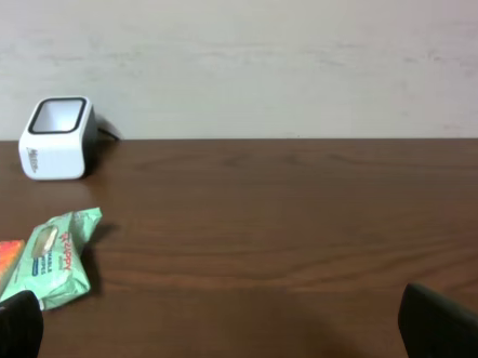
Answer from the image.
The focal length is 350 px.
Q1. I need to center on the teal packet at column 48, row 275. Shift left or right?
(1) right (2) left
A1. 2

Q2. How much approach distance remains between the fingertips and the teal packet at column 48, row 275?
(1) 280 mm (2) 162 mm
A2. 2

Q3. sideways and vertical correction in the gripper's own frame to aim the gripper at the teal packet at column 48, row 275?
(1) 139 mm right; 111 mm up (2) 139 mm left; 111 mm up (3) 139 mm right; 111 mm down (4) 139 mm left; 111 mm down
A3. 4

